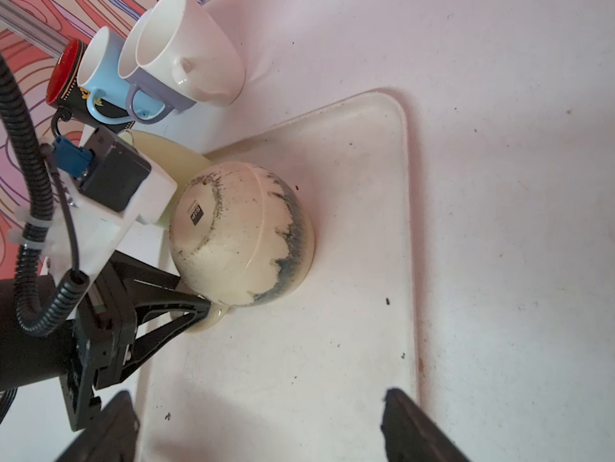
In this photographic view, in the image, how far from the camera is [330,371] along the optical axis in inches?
9.49

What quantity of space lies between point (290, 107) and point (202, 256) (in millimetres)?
178

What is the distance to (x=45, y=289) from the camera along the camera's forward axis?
0.168 m

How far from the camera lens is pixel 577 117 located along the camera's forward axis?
209 millimetres

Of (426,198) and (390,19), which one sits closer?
(426,198)

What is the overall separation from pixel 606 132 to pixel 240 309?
10.19 inches

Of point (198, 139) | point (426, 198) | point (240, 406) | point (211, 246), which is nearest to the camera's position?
point (211, 246)

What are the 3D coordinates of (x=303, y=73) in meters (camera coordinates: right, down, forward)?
(-0.006, -0.145, 0.330)

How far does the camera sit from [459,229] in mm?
224

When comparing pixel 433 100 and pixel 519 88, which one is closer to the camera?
pixel 519 88

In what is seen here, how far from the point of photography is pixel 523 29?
23.4 centimetres

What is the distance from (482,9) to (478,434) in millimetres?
250

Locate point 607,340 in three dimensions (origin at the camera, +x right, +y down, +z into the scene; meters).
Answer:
(0.134, 0.046, 0.182)

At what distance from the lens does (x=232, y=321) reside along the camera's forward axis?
0.298 metres

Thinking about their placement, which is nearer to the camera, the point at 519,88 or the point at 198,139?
the point at 519,88

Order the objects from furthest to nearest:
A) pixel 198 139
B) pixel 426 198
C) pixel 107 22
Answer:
1. pixel 107 22
2. pixel 198 139
3. pixel 426 198

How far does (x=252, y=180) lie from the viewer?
224 millimetres

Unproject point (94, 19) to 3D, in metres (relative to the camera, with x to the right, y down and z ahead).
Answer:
(-0.415, -0.386, 0.586)

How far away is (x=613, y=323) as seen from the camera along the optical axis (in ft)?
0.599

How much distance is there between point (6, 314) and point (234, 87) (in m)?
0.293

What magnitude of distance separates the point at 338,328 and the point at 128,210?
0.515ft

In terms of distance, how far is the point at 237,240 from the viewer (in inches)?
8.44

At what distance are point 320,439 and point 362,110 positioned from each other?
227 mm
